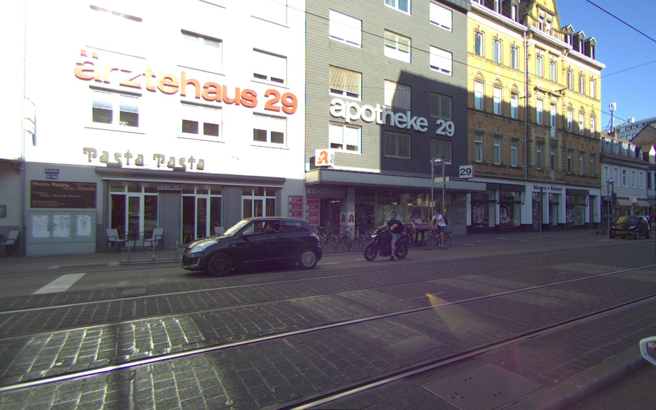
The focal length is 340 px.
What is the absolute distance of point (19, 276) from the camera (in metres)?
8.10

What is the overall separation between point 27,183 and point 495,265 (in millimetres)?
16031

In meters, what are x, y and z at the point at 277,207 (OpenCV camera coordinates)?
(-2.71, 0.02, 17.16)

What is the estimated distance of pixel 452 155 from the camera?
2399cm

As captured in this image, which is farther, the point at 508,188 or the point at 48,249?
the point at 508,188

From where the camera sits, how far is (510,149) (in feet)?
92.0

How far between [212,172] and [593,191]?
38.1 metres

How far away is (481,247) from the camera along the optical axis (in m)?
15.1

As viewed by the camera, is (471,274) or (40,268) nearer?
(471,274)

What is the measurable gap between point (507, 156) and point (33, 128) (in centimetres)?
2952

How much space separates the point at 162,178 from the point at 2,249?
5.73m

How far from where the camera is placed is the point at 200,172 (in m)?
15.1

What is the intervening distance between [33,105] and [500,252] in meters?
17.7

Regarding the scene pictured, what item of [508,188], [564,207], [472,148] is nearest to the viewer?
[472,148]

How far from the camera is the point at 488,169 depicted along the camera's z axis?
85.7 feet

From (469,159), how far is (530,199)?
28.2 feet

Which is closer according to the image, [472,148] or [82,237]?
[82,237]

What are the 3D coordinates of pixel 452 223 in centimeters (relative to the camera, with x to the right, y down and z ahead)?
(872, 114, 2397)

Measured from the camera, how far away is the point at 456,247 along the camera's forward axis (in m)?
15.2

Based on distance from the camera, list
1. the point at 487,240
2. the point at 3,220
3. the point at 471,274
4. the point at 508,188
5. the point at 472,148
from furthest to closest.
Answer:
the point at 508,188 > the point at 472,148 > the point at 487,240 > the point at 3,220 > the point at 471,274

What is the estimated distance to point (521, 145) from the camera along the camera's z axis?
1120 inches

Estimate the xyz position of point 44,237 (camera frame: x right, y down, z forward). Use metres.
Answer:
(-10.30, 1.06, 12.13)

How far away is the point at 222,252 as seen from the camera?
840cm
